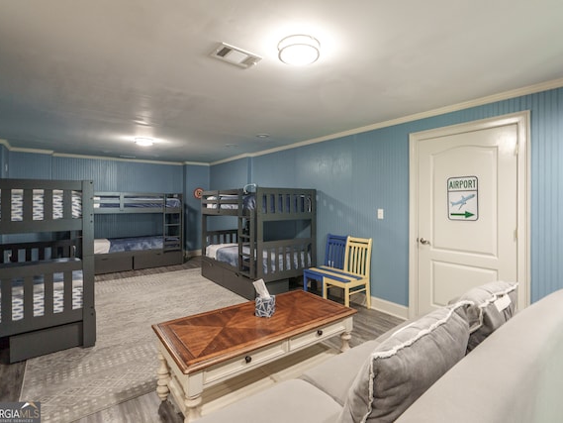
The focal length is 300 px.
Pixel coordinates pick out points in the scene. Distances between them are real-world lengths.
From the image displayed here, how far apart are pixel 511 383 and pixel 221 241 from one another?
218 inches

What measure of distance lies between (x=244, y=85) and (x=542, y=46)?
2124 millimetres

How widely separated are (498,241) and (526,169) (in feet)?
2.23

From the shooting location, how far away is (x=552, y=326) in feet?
3.53

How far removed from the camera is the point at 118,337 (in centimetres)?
305

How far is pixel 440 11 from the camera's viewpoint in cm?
153

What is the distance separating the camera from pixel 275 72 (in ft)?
7.61

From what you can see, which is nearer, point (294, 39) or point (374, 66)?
point (294, 39)

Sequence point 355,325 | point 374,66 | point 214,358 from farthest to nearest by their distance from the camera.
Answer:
point 355,325, point 374,66, point 214,358

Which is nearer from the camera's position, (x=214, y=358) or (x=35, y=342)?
(x=214, y=358)

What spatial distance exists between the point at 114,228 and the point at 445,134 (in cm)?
664

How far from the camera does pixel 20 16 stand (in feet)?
5.50

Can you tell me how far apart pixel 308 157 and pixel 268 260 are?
1.80m

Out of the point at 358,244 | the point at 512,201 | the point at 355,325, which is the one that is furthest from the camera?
the point at 358,244

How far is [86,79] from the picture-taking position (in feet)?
8.24

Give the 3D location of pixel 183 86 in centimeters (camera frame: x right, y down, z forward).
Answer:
(-85, -109, 264)

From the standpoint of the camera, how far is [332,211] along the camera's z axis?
4381 mm

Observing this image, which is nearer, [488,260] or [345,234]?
[488,260]

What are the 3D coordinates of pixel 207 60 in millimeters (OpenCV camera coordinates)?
(-525, -1072, 2150)

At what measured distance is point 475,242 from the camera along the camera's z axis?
9.40 ft

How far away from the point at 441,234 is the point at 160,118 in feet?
11.4

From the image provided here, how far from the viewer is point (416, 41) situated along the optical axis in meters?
1.82

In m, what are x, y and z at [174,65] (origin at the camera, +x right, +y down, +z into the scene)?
(-0.79, -1.08, 2.24)
